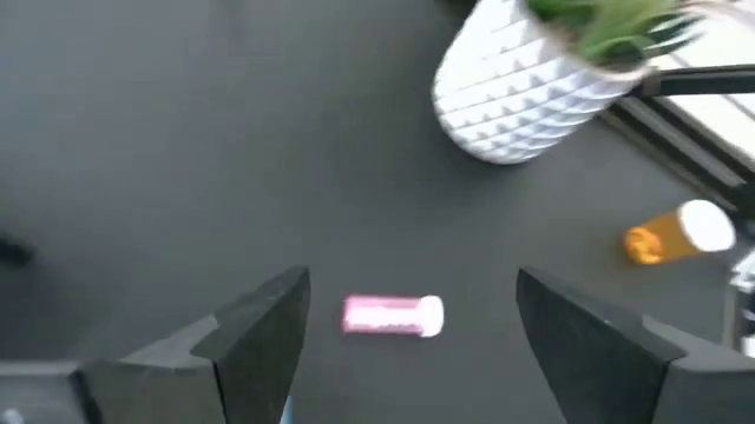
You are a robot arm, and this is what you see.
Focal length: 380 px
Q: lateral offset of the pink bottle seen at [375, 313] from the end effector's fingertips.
left: 0.6 inches

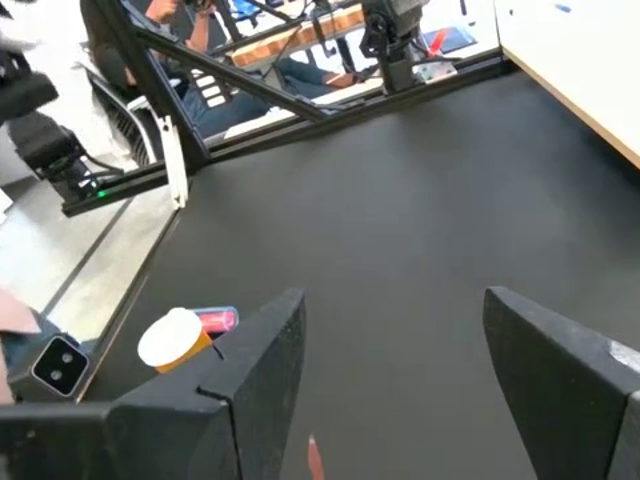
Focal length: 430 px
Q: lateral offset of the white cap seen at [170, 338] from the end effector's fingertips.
left: 6.0 inches

